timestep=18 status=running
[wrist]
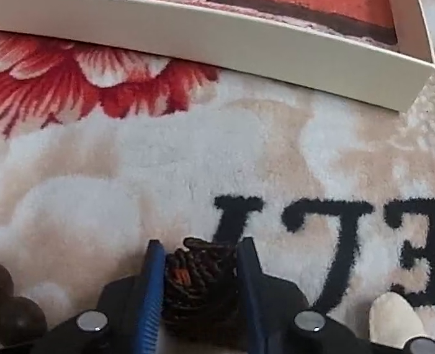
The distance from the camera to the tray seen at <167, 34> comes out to 16.9 cm.
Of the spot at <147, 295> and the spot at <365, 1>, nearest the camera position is the spot at <147, 295>.
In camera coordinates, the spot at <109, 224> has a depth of 14.0 cm.
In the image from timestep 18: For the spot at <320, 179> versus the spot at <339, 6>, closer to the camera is the spot at <320, 179>.
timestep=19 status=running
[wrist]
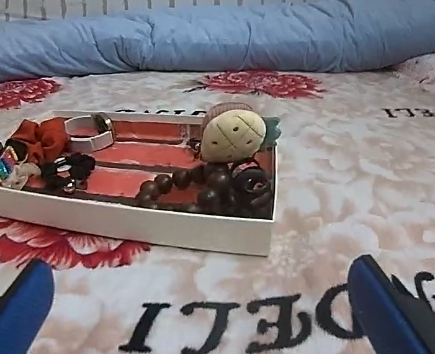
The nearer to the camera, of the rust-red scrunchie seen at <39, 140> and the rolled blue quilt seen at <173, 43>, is the rust-red scrunchie.
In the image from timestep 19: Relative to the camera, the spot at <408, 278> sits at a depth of 25.7 cm.
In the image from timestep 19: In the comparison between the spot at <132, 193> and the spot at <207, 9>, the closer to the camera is the spot at <132, 193>.
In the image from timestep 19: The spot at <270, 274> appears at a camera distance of 28.1 cm.
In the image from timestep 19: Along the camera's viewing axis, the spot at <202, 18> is 95.7 cm out.
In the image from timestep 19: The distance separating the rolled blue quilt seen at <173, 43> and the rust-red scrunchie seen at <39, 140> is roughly 56.4 cm.
